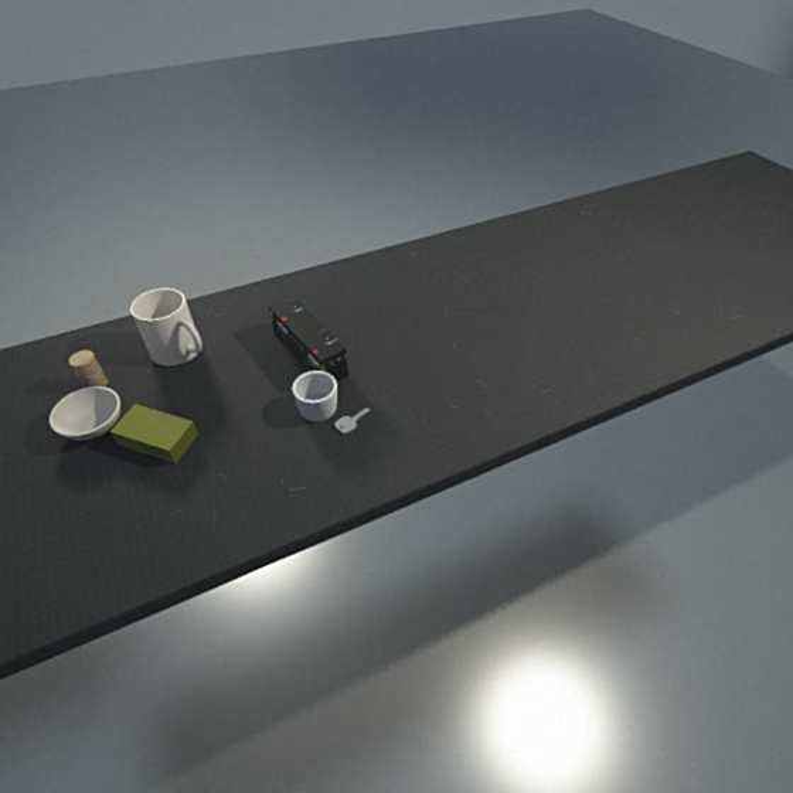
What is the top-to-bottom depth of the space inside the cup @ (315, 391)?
3.9 cm.
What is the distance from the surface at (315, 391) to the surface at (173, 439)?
19.9 cm.
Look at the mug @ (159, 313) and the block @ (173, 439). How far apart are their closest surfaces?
10.4 cm.
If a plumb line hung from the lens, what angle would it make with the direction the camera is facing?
43°.
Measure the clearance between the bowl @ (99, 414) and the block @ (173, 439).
0.9 cm.
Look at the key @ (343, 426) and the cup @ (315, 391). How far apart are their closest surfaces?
1.4 cm.
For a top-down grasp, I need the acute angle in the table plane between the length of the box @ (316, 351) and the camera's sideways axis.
53°.
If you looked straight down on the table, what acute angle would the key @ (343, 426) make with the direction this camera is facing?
47°.
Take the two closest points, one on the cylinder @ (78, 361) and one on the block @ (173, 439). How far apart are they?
9.2 cm.
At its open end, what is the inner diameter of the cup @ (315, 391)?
5.2 cm.
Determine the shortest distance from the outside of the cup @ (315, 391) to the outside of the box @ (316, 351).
0.7 cm.
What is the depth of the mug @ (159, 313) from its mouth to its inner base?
8.6 cm.
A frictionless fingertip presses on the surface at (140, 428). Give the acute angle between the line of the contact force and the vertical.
0°.
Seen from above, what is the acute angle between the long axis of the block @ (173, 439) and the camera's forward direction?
70°.
